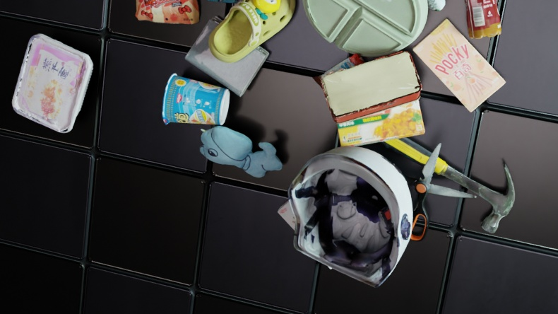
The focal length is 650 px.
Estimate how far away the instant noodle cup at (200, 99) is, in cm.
124.2
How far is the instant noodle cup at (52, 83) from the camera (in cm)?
130.0
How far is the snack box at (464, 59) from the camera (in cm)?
117.2
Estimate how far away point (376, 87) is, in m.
1.112
